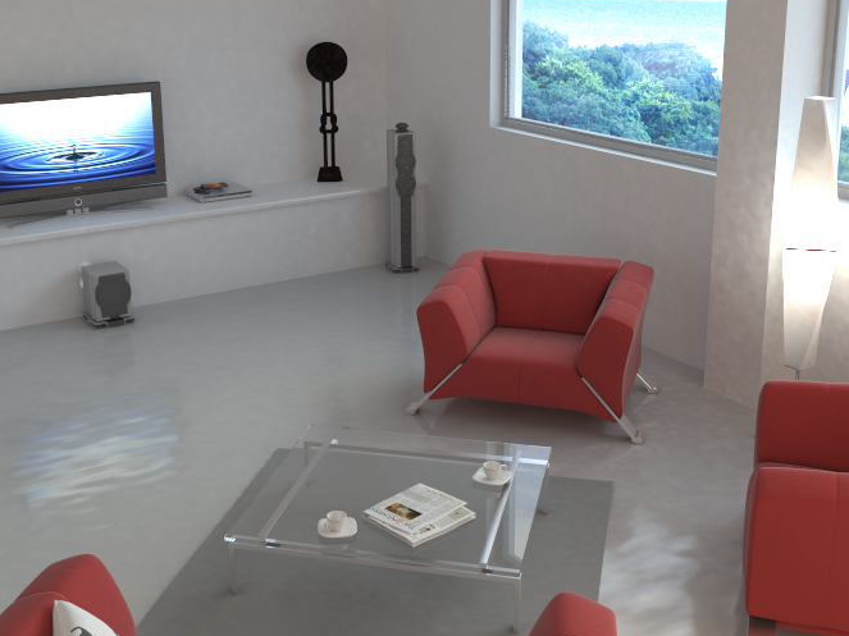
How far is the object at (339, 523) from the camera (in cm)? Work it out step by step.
Edge pixels: (317, 525), (357, 525)
True span ≈ 15.8 cm
Span in the image = 357 - 317 = 40 px
Focal length ≈ 1140 px
Distance = focal length · true span / span in the image = 1140 · 15.8 / 40 = 450.3 cm
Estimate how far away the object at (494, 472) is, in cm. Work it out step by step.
Edge pixels: (472, 475), (511, 475)
True span ≈ 16.8 cm
Span in the image = 511 - 472 = 39 px
Distance = focal length · true span / span in the image = 1140 · 16.8 / 39 = 491.1 cm
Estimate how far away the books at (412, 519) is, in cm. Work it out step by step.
Edge pixels: (363, 512), (475, 518)
True span ≈ 45.0 cm
Span in the image = √((475 - 363)² + (518 - 512)²) = 112 px
Distance = focal length · true span / span in the image = 1140 · 45.0 / 112 = 458.0 cm
